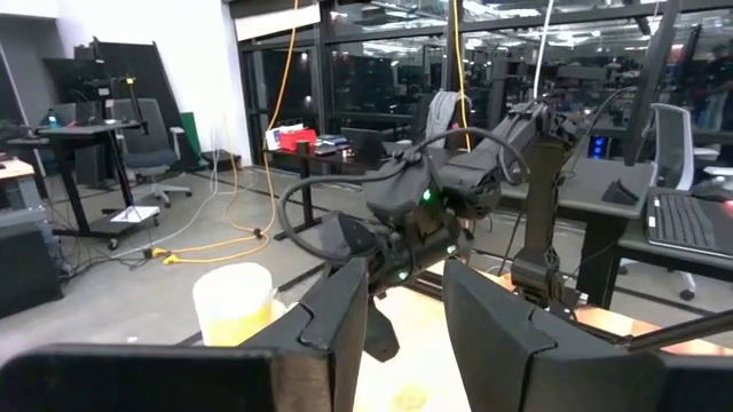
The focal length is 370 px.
Q: distance from camera to the spot at (x=600, y=240) in feet? Round it. Digits only.
A: 3
Q: distance from camera to the spot at (x=277, y=135) in feet? Round it. Digits only.
A: 9
Q: distance from camera to the spot at (x=269, y=69) in feet? Round it. Digits only.
A: 16
Q: distance from camera to the spot at (x=339, y=204) in feet? Round it. Digits only.
A: 12
Q: distance from camera to the spot at (x=275, y=105) in feet? Round it. Digits only.
A: 16
Q: Distance of the spot at (x=480, y=393) from camera < 0.18 feet?
A: no
Q: Distance from the spot at (x=399, y=267) to the spot at (x=275, y=105) in feet? Round it. Digits only.
A: 16
Q: Judge whether the spot at (x=399, y=267) lies more than 2.6 feet away from the camera.
A: no
